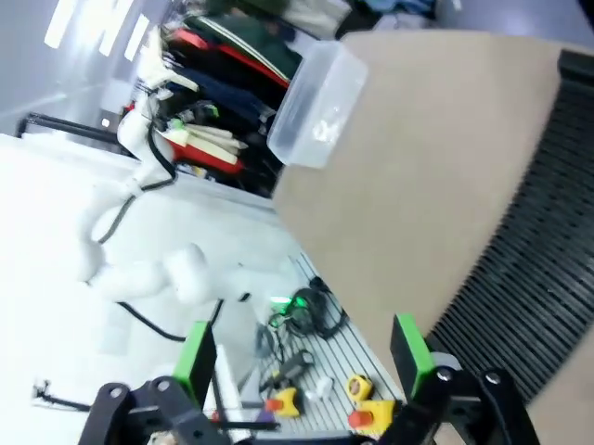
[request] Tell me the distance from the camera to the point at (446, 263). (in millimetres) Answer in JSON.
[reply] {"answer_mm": 462}
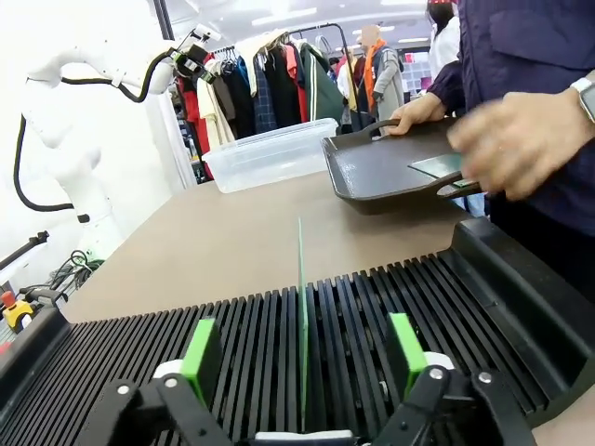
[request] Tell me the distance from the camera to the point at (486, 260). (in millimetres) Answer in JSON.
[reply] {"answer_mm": 223}
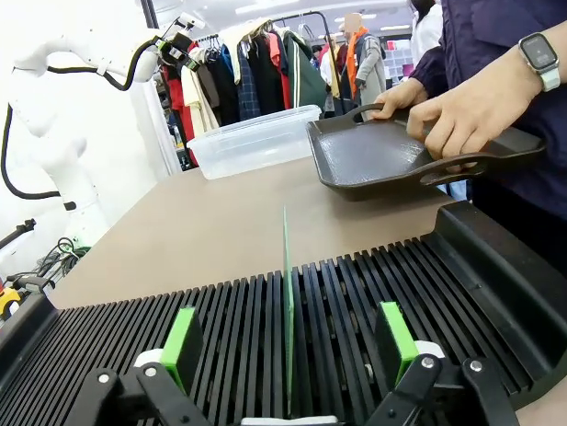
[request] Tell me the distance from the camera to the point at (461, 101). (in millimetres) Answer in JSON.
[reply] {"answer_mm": 316}
